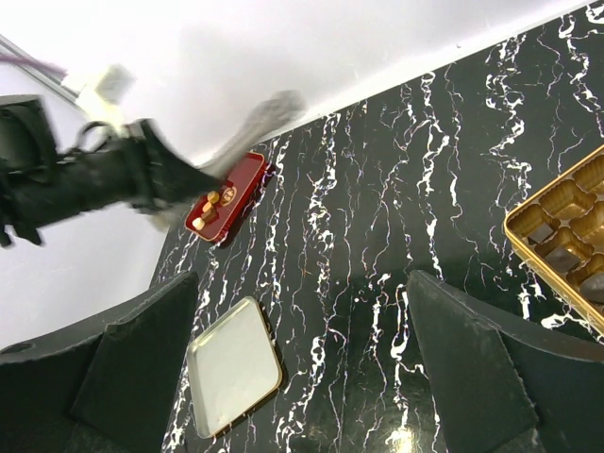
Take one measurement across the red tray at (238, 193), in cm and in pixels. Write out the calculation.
Real size ≈ 24.4 cm
Edges: (199, 235), (255, 152)
Size in pixels = √((255 - 199)² + (235 - 152)²) = 100 px
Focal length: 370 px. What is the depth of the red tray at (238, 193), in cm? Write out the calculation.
Distance from the camera = focal length × real size / size in pixels = 370 × 24.4 / 100 = 90.3 cm
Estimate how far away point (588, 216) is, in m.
0.400
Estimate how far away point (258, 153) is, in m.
0.885
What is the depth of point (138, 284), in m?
0.964
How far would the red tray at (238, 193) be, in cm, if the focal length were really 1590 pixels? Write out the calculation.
Distance from the camera = focal length × real size / size in pixels = 1590 × 24.4 / 100 = 388.0 cm
